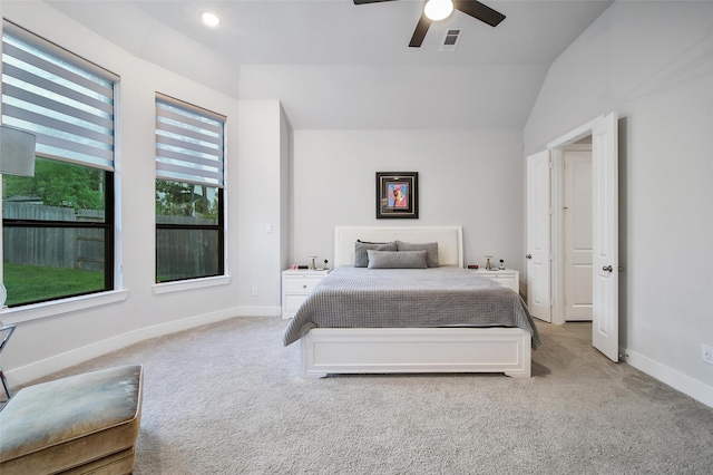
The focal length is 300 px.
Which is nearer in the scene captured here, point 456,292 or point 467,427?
point 467,427

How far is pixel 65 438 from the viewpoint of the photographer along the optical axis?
1.15 metres

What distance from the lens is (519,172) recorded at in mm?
4430

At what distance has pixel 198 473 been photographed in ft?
4.56

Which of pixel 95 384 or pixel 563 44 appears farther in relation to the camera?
pixel 563 44

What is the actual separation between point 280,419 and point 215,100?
145 inches

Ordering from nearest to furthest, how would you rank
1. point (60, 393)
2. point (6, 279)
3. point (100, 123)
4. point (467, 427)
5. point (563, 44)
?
1. point (60, 393)
2. point (467, 427)
3. point (6, 279)
4. point (100, 123)
5. point (563, 44)

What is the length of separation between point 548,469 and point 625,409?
915 mm

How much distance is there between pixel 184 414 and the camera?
1.83m

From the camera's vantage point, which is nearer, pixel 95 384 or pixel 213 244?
pixel 95 384

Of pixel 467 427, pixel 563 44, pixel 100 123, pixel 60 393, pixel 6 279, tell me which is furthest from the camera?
pixel 563 44

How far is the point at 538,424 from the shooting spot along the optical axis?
172cm

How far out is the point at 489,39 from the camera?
10.6 ft

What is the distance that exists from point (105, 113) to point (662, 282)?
5043mm

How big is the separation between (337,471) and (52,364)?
99.6 inches

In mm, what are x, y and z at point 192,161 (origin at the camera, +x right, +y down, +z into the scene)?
(-1988, -923, 3572)

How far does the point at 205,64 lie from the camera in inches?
137

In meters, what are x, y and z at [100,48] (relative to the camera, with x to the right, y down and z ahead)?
(-2.37, -1.75, 2.73)

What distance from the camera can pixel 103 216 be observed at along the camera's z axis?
2865mm

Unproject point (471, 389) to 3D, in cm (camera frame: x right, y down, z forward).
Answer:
(82, 108, 210)

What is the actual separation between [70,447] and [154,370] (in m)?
1.41

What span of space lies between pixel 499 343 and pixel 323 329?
135 centimetres

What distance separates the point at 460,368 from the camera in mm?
2264
